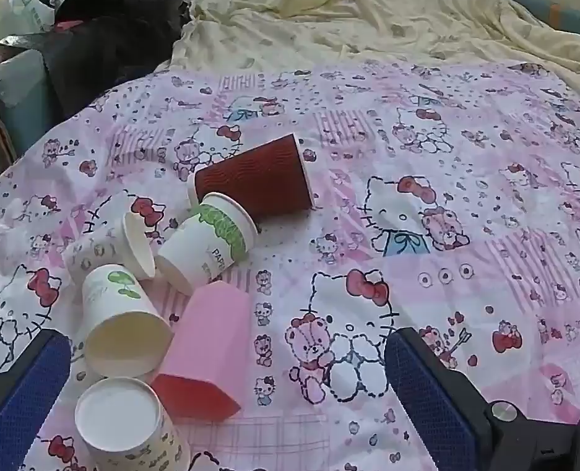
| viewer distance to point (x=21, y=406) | 7.0 centimetres |
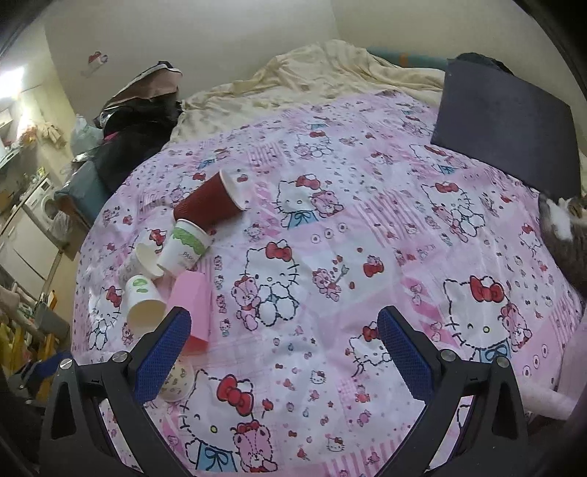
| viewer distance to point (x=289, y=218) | 37.9 centimetres |
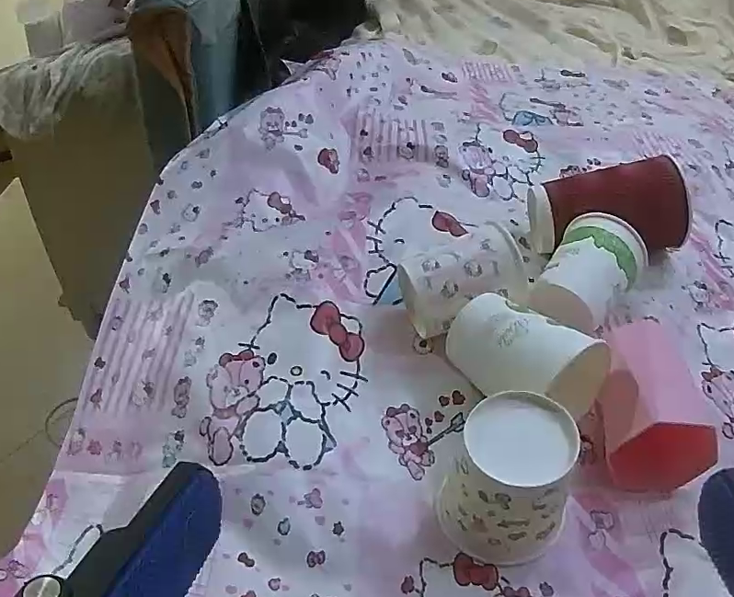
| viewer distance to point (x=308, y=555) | 26.0 centimetres |
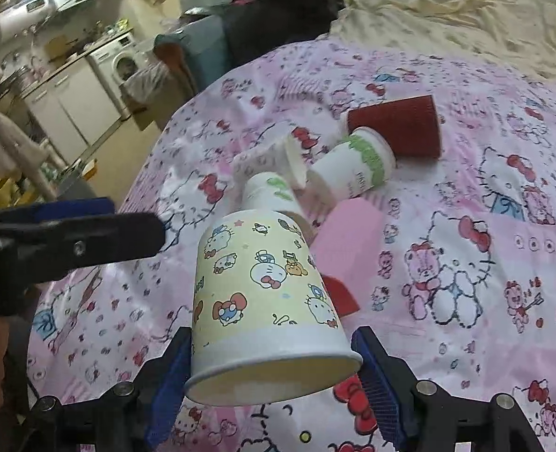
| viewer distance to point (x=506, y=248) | 23.6 centimetres |
